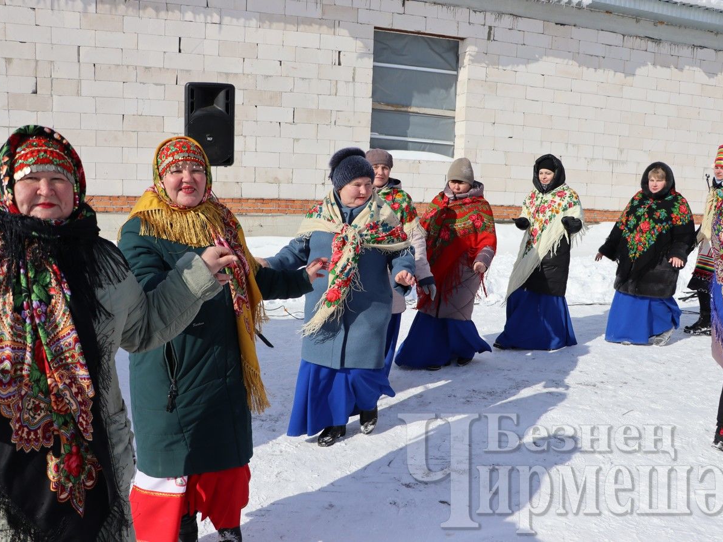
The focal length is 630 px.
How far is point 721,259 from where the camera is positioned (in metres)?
3.59

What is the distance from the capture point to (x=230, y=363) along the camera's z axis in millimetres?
2525

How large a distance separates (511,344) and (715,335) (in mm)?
2354

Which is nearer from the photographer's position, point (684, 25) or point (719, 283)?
point (719, 283)

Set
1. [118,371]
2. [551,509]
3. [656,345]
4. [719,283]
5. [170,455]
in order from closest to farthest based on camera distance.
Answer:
1. [170,455]
2. [551,509]
3. [719,283]
4. [118,371]
5. [656,345]

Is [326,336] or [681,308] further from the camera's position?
[681,308]

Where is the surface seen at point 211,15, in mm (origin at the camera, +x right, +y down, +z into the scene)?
(-2141, -3659, 9009)

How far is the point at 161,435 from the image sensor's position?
95.8 inches

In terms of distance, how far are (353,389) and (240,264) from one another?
4.88ft

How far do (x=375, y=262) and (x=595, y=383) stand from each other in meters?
2.30

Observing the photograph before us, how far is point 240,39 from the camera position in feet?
30.1

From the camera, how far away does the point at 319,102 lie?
31.8ft

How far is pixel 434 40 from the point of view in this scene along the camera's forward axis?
10.4 metres

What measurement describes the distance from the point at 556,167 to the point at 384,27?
16.8 ft

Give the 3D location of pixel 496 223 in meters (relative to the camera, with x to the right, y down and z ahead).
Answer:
(2.41, -0.84, 11.18)

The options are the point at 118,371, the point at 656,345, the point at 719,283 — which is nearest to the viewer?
the point at 719,283

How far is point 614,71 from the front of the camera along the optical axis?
11.2 metres

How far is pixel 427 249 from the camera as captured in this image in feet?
17.9

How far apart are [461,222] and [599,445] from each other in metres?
2.21

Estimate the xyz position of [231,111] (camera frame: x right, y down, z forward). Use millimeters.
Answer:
(-1156, -1418, 5580)

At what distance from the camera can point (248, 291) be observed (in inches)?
104

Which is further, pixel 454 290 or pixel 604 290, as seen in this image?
pixel 604 290

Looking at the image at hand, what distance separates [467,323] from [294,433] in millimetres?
2177
